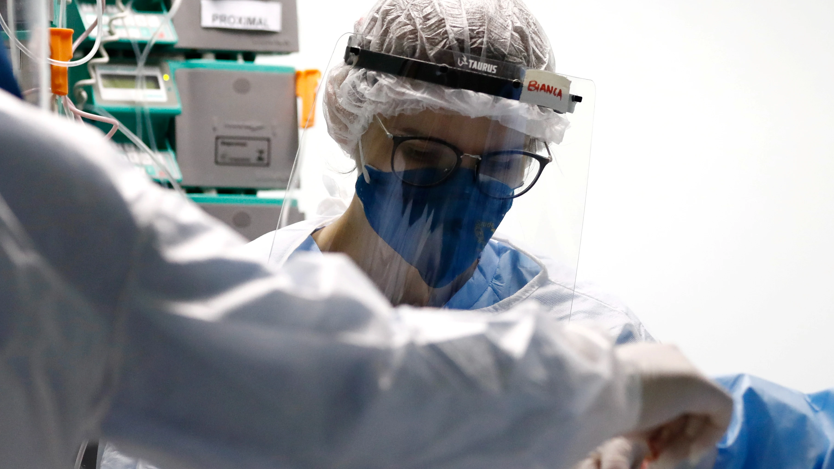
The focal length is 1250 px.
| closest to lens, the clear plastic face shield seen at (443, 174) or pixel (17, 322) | Pixel (17, 322) |
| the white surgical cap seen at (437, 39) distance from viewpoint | 96.9 centimeters |
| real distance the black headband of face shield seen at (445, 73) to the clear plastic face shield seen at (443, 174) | 7.6 centimeters |
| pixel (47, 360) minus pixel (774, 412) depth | -29.7 centimeters |
